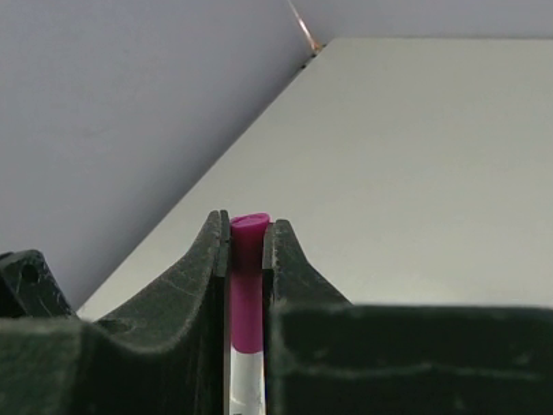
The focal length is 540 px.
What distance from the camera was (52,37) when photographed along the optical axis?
2.126 feet

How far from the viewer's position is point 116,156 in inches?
29.31

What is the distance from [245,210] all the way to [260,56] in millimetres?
306

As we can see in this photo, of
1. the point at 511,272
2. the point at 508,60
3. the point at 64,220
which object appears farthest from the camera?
the point at 64,220

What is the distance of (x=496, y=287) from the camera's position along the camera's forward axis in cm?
44.5

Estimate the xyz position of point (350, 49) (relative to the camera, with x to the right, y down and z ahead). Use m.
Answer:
(0.114, -0.244, 0.816)

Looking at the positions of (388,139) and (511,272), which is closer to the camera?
(511,272)

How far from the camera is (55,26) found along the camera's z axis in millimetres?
647

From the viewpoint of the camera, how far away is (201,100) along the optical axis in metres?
0.81

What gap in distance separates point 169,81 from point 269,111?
0.508 feet

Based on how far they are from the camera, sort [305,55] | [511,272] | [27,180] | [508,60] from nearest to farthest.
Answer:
[511,272] → [508,60] → [27,180] → [305,55]

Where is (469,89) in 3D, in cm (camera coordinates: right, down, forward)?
(22.7, -13.9, 62.2)

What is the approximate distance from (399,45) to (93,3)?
1.384 feet

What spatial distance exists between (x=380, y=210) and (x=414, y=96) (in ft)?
0.61

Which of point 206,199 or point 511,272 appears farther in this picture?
point 206,199

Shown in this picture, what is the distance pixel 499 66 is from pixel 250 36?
1.266 feet

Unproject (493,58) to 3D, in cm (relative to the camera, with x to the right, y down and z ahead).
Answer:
(26.3, -18.1, 63.4)

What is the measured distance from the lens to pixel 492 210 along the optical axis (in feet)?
1.62

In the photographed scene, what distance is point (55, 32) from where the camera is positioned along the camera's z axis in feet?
2.13

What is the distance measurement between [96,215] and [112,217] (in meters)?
0.03

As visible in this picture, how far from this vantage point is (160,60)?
29.45 inches

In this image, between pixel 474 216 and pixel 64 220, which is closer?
pixel 474 216

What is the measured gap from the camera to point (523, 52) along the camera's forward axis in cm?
61.5
